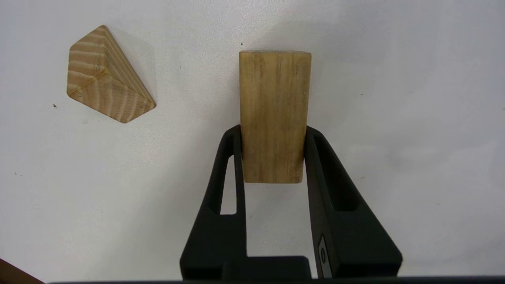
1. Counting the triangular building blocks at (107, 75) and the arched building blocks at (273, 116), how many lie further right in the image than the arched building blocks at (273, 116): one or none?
None.
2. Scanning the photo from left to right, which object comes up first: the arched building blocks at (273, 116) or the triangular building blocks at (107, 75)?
The triangular building blocks.
